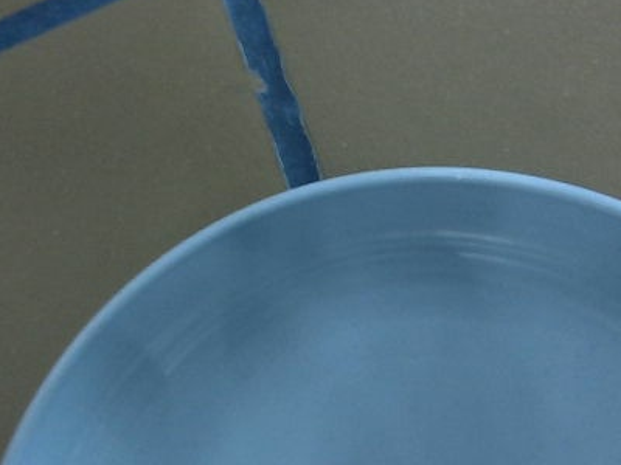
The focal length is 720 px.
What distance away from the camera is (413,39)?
0.183m

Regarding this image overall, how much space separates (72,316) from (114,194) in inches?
1.35

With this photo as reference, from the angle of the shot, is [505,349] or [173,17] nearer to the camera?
[505,349]

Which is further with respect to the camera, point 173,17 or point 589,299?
point 173,17

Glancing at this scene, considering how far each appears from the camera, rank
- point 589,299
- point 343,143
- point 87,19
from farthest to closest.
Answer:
point 87,19 > point 343,143 > point 589,299

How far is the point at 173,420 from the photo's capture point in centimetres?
17.4

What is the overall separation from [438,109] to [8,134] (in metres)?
0.120

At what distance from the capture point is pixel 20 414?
7.57 inches

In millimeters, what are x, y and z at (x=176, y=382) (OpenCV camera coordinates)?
(-32, 36, 173)

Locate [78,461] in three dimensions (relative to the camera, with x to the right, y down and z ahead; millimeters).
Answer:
(-53, 53, 168)

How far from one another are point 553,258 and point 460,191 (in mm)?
26

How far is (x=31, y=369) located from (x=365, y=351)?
0.090 metres

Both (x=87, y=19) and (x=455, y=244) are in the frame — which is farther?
(x=87, y=19)

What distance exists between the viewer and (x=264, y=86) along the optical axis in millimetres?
190

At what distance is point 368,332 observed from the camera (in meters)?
0.169

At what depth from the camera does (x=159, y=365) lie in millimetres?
171

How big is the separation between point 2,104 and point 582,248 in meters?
0.160

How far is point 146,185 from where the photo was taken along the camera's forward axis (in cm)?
19.3

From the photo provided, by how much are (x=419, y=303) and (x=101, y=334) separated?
0.237ft

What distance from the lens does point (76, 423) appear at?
0.167m

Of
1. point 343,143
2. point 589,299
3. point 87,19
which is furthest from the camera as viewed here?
point 87,19

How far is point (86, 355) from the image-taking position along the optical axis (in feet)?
0.534

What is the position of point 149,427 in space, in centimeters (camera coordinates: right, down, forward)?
(-3.8, 4.7, 17.3)
